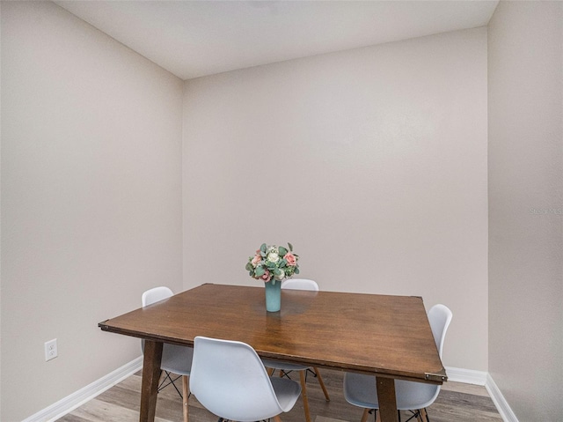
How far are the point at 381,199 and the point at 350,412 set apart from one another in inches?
61.3

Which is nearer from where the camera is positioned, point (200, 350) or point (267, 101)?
point (200, 350)

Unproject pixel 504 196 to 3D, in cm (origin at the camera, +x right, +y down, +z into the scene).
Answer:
(144, -9, 203)

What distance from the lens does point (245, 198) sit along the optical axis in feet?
10.1

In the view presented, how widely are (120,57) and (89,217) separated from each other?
133cm

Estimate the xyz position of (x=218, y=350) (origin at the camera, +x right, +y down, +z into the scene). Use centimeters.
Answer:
(-24, 53, 120)

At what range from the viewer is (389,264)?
102 inches

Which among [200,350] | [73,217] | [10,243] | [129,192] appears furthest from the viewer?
[129,192]

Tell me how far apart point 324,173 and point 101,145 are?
5.92 feet

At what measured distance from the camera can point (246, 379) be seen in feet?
3.95

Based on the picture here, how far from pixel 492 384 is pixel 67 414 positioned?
2902 mm

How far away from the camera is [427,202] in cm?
249

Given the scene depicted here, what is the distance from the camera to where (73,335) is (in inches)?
85.7

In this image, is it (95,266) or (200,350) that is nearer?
(200,350)

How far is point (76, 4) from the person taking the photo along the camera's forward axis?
2.09 meters

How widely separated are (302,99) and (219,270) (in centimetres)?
183

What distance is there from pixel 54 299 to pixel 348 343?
1.94 meters

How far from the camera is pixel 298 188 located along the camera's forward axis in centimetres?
287

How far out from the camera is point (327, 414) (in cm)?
200

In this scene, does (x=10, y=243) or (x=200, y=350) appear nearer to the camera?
(x=200, y=350)

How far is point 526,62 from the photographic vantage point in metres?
1.72

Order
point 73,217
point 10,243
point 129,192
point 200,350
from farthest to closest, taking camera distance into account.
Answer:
point 129,192, point 73,217, point 10,243, point 200,350

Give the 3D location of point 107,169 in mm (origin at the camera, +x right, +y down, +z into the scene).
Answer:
(-1356, -323, 2451)
